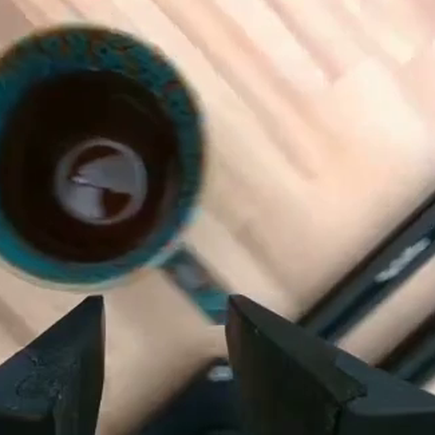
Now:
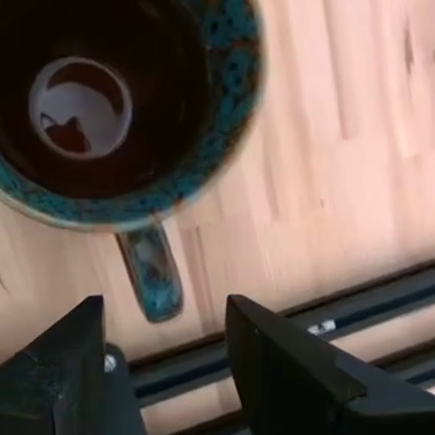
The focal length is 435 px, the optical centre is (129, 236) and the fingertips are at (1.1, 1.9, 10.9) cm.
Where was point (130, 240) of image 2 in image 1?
[169, 270]
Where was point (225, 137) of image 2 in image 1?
[194, 156]
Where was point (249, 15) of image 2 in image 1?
[163, 66]
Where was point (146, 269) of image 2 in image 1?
[198, 287]
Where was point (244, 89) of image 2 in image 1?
[190, 114]
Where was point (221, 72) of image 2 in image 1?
[170, 111]
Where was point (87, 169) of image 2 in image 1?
[133, 221]
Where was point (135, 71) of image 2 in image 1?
[125, 133]
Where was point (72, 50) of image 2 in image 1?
[73, 141]
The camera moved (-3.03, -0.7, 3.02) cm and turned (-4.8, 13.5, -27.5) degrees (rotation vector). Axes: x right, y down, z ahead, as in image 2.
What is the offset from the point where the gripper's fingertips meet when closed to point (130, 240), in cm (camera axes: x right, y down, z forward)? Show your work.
In image 1: (169, 270)
Lens distortion: small
Without the rotation = (169, 270) rotated by (4.8, -13.5, 27.5) degrees = (58, 225)
Shift in x = 58 − 130 = -72 px
Pixels from centre = 58 − 129 = -71 px
Depth = (focal length × move right − pixels from centre × move ahead) ÷ shift = (435 × (-3.03) − (-71) × 3.02) ÷ (-72) = (-1318.05 − (-214.42)) ÷ (-72) = -1103.63 ÷ (-72) = 15.3 cm
Right of the camera = (x − centre x) × depth ÷ focal length = (130 − 129) × 15.3 ÷ 435 = 0.0 cm
Down from the camera = (y − centre y) × depth ÷ focal length = (240 − 236) × 15.3 ÷ 435 = 0.1 cm
Offset = (right, down, depth) − fingertips = (0.0, 0.1, 15.3) − (1.1, 1.9, 10.9) = (-1.1, -1.8, 4.4) cm
If I closed now, would that point be between the fingertips? no
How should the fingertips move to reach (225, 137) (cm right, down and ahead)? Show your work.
In image 1: (194, 156)
Lens distortion: small
Without the rotation = (194, 156) rotated by (4.8, -13.5, 27.5) degrees = (133, 136)
Shift in x = 133 − 225 = -92 px
Pixels from centre = 133 − 129 = 4 px
Depth = (focal length × move right − pixels from centre × move ahead) ÷ shift = (435 × (-3.03) − 4 × 3.02) ÷ (-92) = (-1318.05 − 12.08) ÷ (-92) = -1330.13 ÷ (-92) = 14.5 cm
Right of the camera = (x − centre x) × depth ÷ focal length = (225 − 129) × 14.5 ÷ 435 = 3.2 cm
Down from the camera = (y − centre y) × depth ÷ focal length = (137 − 236) × 14.5 ÷ 435 = -3.3 cm
Offset = (right, down, depth) − fingertips = (3.2, -3.3, 14.5) − (1.1, 1.9, 10.9) = (2.1, -5.2, 3.6) cm
If I closed now, would that point be between the fingertips? no
